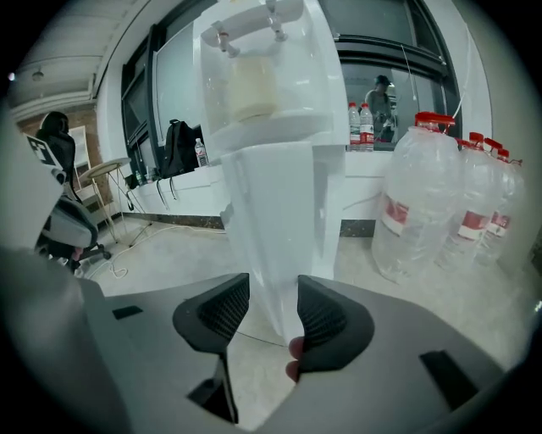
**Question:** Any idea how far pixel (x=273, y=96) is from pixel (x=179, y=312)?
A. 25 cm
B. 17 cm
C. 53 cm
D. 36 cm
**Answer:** A

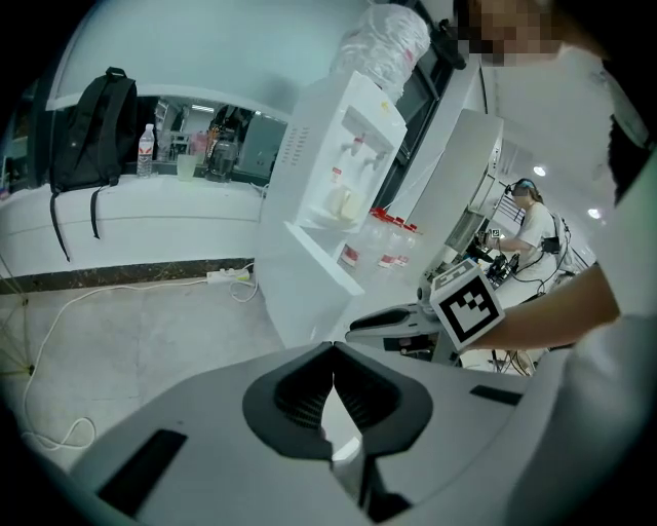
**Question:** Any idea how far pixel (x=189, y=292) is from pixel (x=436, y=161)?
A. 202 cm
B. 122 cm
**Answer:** A

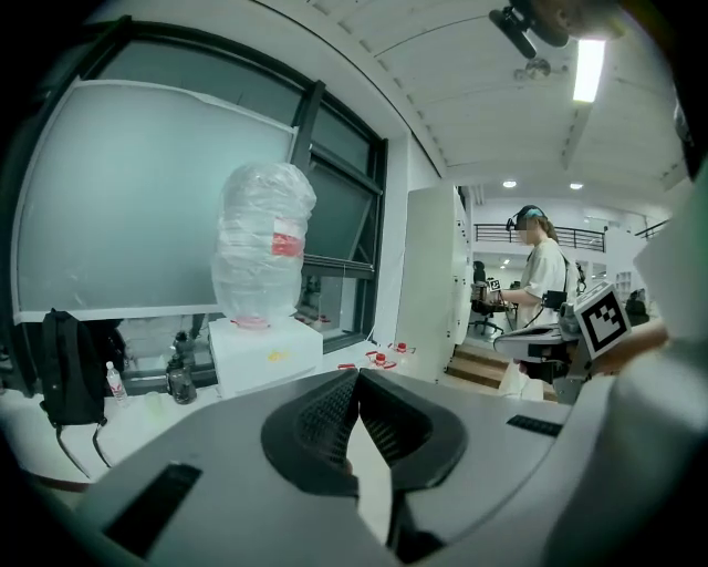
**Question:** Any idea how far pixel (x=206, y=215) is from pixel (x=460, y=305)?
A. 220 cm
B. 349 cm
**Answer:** A

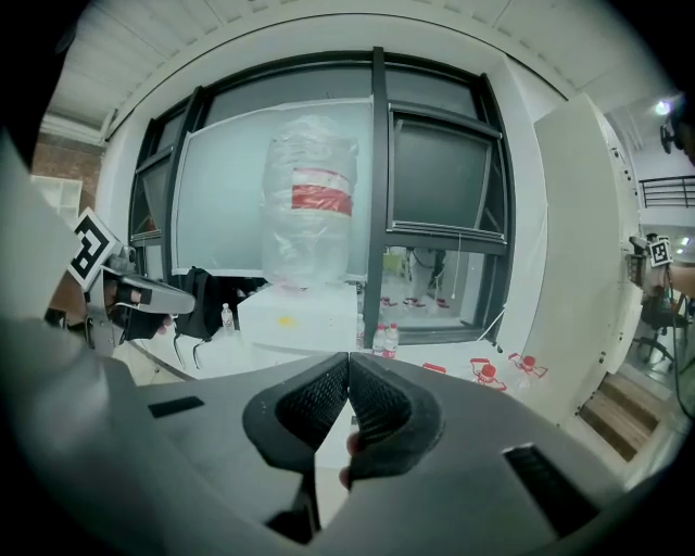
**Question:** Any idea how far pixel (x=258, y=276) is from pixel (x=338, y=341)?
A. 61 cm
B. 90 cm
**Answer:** B

